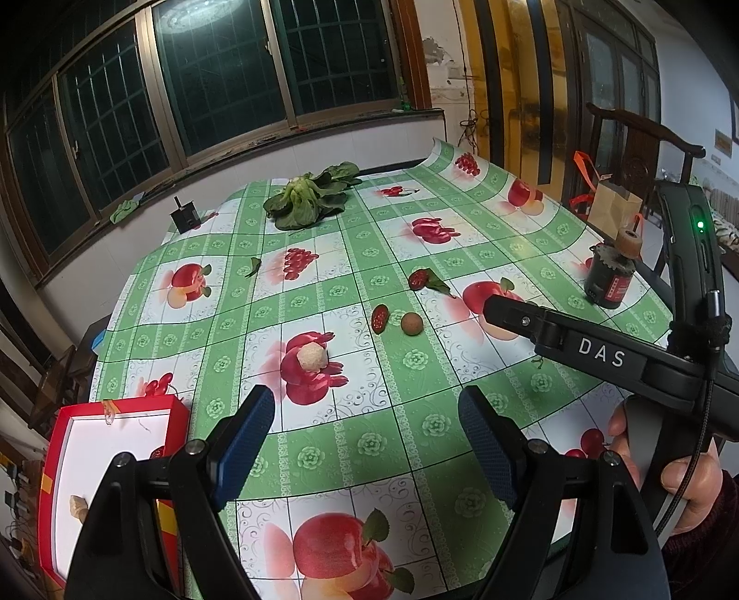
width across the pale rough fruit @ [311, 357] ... 2.7 cm.
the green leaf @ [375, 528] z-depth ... 15.2 cm.
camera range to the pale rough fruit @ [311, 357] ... 25.2 cm.
